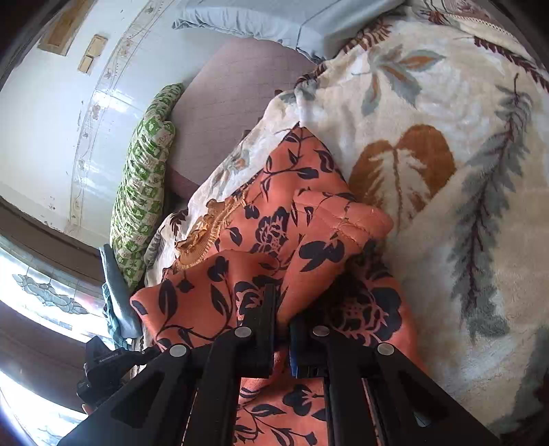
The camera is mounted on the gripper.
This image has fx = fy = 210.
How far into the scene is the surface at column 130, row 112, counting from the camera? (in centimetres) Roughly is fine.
56 cm

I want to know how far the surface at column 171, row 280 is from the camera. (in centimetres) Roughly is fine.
15 cm

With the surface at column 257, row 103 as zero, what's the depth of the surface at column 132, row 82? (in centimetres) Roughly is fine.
8 cm

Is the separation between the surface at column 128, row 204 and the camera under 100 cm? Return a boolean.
true

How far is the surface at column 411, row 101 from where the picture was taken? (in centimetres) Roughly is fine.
16 cm

